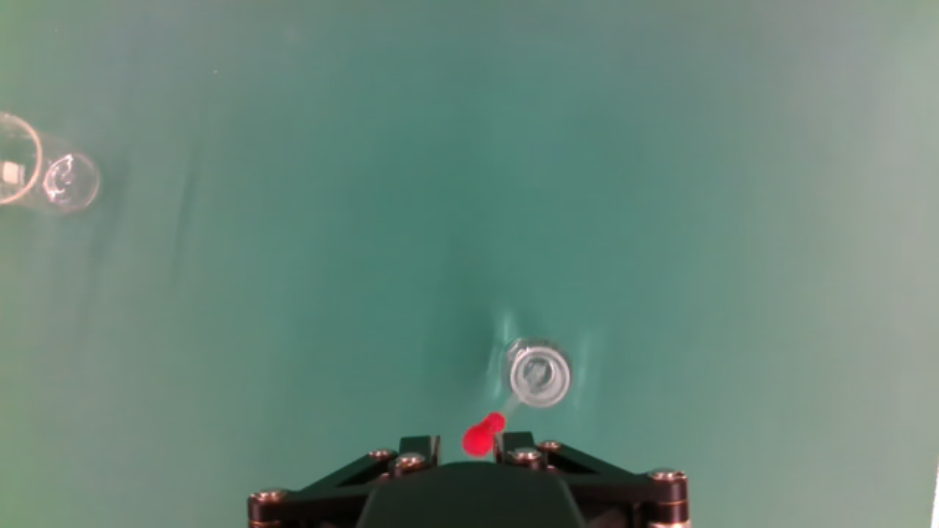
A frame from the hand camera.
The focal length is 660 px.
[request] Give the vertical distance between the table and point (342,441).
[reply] 0.0 inches.
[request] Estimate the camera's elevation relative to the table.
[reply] 19.1 inches.
